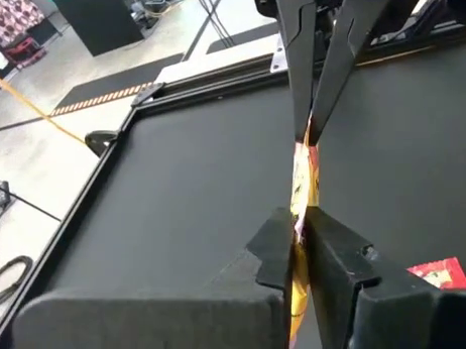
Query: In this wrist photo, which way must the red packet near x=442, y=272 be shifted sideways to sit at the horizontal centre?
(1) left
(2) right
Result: 1
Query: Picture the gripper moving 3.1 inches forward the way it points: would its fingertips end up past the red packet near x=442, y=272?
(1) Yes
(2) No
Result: 2
